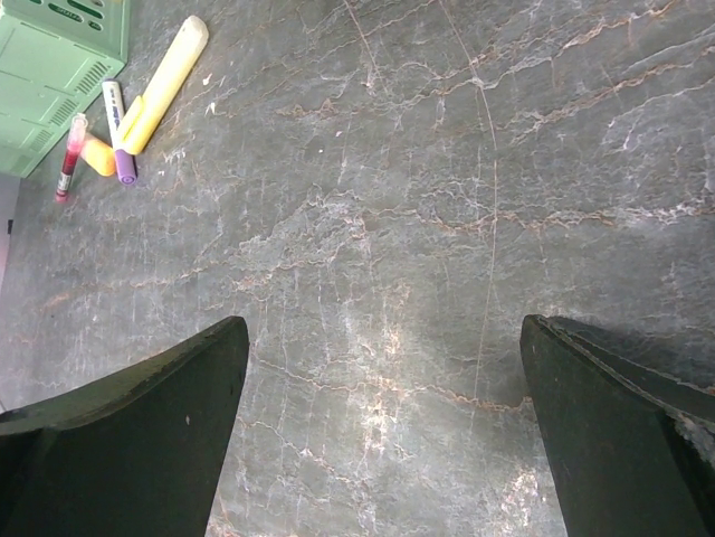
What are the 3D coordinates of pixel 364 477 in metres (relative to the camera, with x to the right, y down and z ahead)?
(0.003, 0.083, 0.192)

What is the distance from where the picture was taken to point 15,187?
29.52 inches

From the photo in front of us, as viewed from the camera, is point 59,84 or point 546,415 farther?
point 59,84

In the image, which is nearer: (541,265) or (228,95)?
(541,265)

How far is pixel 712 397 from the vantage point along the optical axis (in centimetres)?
8.0

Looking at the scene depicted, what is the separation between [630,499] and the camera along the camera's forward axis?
0.080 m

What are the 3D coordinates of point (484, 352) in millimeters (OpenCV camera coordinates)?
(43, 29, 161)

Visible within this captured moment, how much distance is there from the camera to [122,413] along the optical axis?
8.2 centimetres

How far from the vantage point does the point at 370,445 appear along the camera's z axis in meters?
0.192

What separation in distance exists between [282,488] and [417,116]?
0.177 m

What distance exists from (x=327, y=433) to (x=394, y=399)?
0.137ft

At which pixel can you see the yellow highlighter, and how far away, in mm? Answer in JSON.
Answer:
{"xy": [167, 78], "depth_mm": 349}

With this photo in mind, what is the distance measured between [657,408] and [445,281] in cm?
10.5

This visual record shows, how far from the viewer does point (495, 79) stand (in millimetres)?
171

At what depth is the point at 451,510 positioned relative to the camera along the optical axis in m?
0.163

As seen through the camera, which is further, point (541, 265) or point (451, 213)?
point (451, 213)

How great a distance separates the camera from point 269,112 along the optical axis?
0.272m

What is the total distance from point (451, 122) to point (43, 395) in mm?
505
